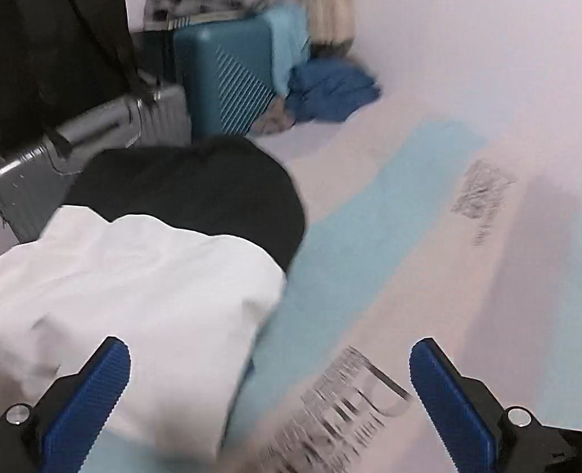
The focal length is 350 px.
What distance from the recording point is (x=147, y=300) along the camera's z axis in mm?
275

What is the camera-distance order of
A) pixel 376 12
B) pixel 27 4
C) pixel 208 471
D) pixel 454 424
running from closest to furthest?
pixel 454 424, pixel 208 471, pixel 27 4, pixel 376 12

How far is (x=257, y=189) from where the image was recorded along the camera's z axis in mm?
418

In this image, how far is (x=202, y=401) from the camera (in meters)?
0.277

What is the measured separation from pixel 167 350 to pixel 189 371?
0.028m

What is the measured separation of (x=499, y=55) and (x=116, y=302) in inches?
37.28

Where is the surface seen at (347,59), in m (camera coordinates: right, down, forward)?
(0.174, -0.530, 0.930)

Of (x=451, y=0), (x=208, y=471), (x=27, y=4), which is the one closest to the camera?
(x=208, y=471)

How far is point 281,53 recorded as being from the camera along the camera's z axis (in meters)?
0.855

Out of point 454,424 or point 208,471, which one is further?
point 208,471

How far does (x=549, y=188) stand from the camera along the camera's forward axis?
2.136 ft

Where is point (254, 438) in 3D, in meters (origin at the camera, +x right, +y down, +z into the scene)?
(-0.036, 0.213, 0.319)

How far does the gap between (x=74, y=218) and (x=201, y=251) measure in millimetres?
164

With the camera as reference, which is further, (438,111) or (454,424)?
(438,111)

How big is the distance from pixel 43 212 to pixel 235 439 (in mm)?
605

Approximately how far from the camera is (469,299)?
0.465 meters

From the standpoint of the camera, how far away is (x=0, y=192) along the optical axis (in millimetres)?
499

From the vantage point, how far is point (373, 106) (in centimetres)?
82.2

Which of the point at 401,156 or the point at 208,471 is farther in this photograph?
the point at 401,156

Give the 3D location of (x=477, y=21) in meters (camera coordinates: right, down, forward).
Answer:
(0.484, -0.546, 0.662)

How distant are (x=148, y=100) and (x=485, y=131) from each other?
0.840m

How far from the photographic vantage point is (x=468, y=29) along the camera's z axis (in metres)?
0.688

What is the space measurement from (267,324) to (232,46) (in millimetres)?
669
